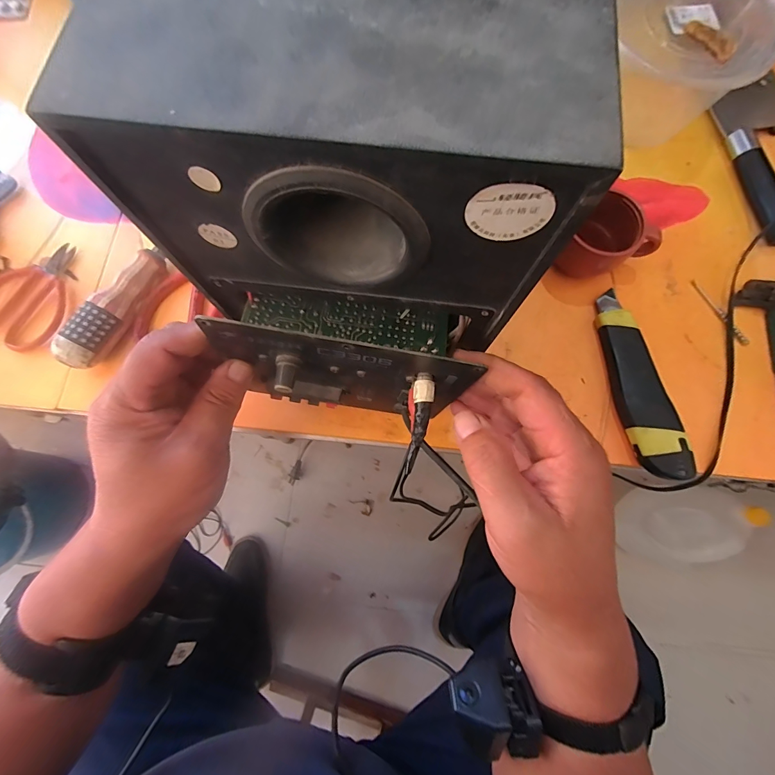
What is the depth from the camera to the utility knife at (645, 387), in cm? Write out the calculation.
Opposite edges: (598, 297), (680, 482)
Actual size across the line of sight: about 16.6 cm
Size in the image = sqrt((680 - 598)^2 + (482 - 297)^2) = 202 px
Focal length: about 360 px
Distance = focal length * actual size / size in the image = 360 * 16.6 / 202 = 29.6 cm
